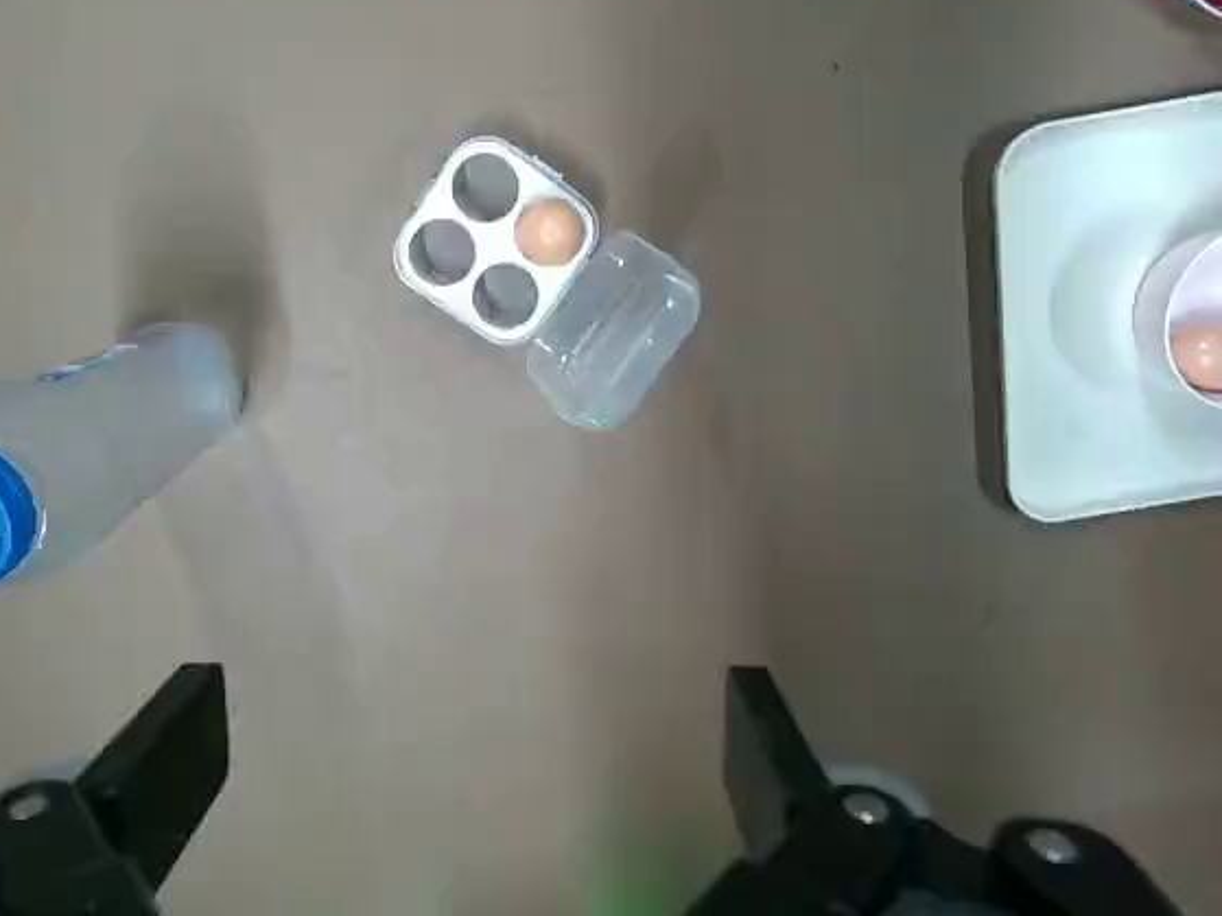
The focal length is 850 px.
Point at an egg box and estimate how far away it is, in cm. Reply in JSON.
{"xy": [519, 265], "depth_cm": 51.0}
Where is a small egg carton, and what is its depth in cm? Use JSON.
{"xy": [457, 250], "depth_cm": 53.2}
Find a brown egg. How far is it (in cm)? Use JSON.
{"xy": [549, 232], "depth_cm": 49.0}
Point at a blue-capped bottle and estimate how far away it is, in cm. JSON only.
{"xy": [20, 473], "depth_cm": 33.8}
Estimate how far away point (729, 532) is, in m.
0.592
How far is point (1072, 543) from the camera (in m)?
0.596
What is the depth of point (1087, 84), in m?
0.524
